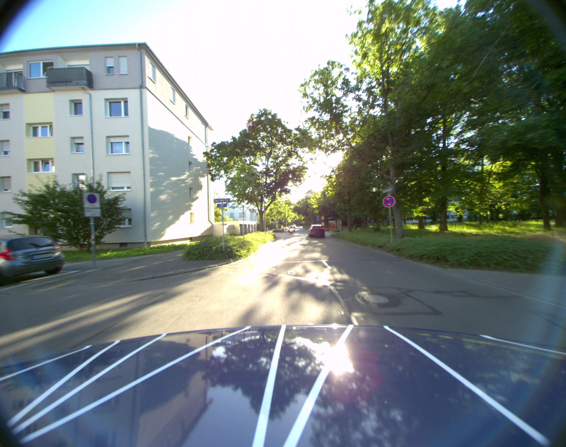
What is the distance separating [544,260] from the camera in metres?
5.38

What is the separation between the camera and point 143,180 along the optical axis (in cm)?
1471

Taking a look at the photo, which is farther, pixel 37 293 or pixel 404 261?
pixel 404 261

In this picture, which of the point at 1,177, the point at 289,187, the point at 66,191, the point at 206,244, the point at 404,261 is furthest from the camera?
the point at 289,187

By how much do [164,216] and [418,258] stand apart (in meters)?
17.6

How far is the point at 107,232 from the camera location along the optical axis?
1235 centimetres

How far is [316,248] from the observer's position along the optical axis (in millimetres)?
13937

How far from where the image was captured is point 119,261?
33.5 feet

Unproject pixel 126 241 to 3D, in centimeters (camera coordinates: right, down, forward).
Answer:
(-1172, 120, 1482)

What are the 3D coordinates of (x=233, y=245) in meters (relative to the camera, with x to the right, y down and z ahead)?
(-2.76, 1.06, 10.83)

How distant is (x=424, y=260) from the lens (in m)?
7.39

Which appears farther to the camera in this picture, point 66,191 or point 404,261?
point 66,191

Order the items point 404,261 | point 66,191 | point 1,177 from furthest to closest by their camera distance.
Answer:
point 1,177 → point 66,191 → point 404,261

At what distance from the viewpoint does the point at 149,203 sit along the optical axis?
1478cm

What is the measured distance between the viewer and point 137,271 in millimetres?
8052

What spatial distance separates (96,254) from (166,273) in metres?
7.68

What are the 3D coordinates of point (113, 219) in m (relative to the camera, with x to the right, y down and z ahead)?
(-10.54, -0.42, 12.28)

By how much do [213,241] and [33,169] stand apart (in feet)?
56.5

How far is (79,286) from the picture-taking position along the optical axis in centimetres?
632

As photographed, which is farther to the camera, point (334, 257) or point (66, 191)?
point (66, 191)

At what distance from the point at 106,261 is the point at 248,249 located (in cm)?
713

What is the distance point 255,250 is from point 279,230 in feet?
116

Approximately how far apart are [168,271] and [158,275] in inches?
27.3
